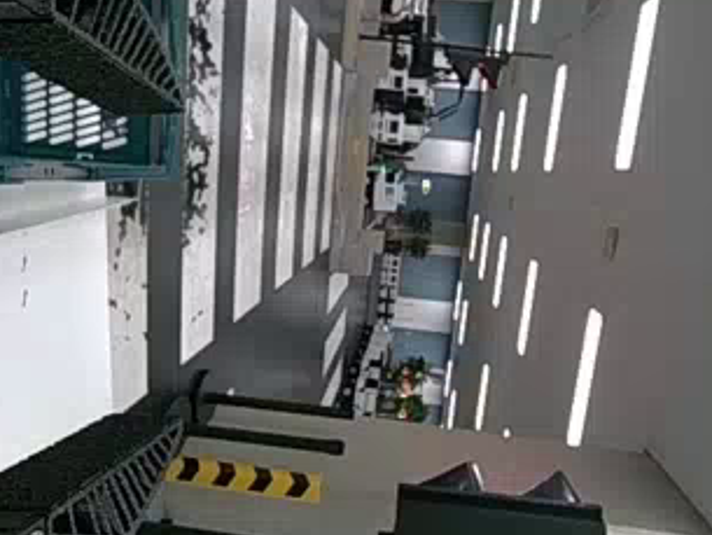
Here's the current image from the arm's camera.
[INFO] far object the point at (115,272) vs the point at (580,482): the point at (580,482)
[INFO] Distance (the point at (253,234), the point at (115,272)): 158 cm
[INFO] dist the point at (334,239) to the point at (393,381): 473 cm
